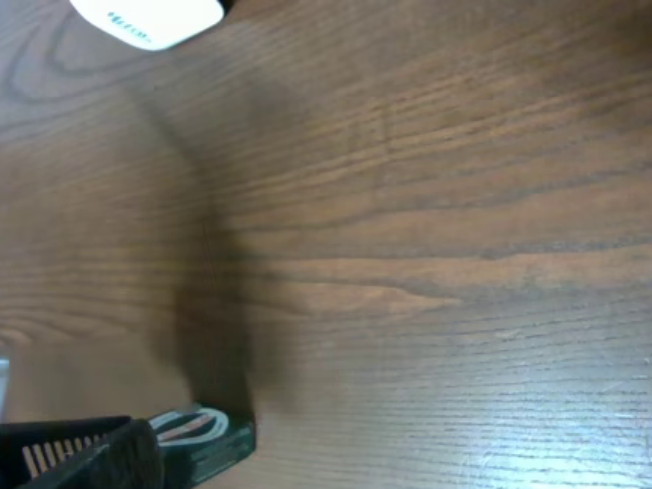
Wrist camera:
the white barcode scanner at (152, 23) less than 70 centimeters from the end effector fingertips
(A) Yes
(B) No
A
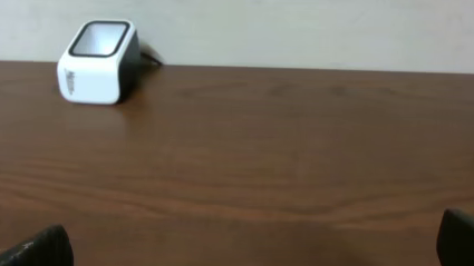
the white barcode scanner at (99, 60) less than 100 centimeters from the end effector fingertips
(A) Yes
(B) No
A
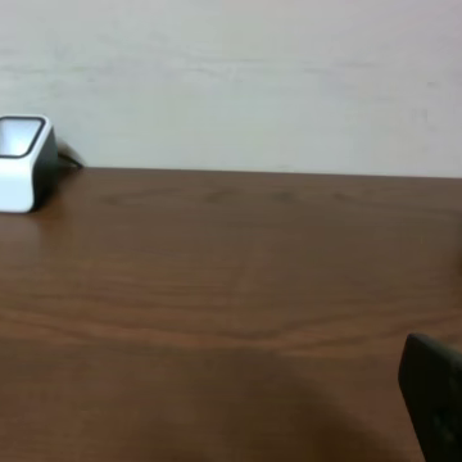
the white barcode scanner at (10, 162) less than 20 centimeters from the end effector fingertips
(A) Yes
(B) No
B
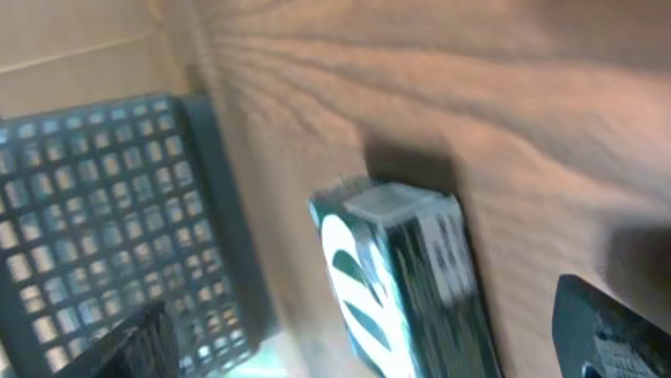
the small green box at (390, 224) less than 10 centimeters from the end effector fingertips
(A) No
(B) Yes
B
